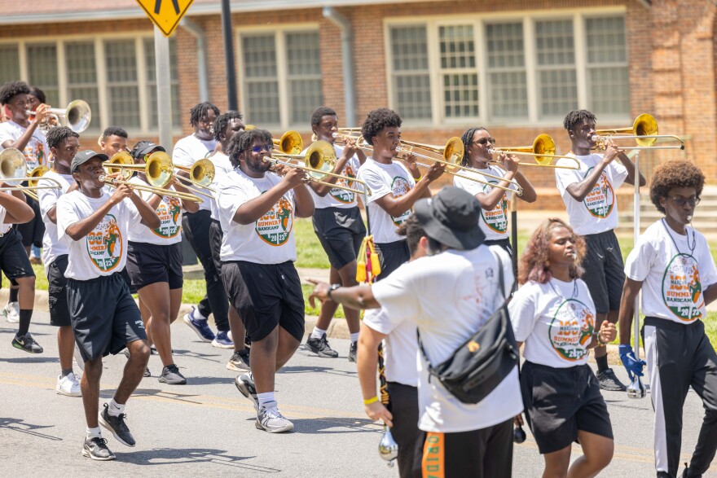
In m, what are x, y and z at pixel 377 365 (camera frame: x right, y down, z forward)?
(0.09, 0.61, 11.35)

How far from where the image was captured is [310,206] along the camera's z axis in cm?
1706

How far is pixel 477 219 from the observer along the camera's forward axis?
10.3 meters

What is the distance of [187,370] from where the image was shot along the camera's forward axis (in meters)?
20.2

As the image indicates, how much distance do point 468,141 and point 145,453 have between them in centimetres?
438

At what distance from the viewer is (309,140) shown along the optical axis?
47094 millimetres

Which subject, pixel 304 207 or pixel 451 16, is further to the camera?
pixel 451 16

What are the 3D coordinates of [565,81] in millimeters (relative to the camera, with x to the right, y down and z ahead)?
(3823, -2910, 43156)

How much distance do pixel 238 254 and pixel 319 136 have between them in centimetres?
576

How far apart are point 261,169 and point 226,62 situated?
13826 mm

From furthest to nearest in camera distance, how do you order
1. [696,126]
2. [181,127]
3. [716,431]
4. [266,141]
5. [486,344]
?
[181,127] → [696,126] → [266,141] → [716,431] → [486,344]

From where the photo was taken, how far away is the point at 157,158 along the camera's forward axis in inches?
691

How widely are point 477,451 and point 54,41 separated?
1596 inches

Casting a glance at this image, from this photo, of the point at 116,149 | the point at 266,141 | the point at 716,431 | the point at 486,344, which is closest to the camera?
the point at 486,344

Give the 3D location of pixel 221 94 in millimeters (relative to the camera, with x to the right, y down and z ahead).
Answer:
(-2784, -2941, 47281)

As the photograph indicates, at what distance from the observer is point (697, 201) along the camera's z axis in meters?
14.4

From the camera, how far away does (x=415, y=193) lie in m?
17.2

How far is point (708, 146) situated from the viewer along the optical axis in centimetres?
4062

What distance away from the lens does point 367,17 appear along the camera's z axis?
1756 inches

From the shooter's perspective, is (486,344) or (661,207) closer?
(486,344)

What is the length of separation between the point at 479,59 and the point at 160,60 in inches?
677

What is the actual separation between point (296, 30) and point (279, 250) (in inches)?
1187

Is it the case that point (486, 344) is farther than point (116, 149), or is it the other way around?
point (116, 149)
